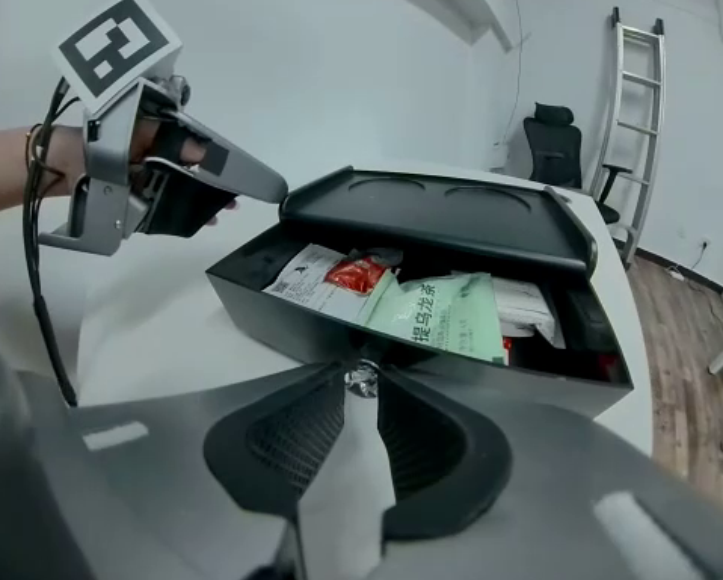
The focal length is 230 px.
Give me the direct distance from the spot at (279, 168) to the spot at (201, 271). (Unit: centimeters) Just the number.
29.5
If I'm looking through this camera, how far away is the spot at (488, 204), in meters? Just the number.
0.160
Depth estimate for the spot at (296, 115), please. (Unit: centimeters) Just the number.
39.5
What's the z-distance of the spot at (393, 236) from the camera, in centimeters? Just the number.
14.9
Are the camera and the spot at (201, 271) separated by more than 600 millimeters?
No
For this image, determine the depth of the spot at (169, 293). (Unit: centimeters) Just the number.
22.5
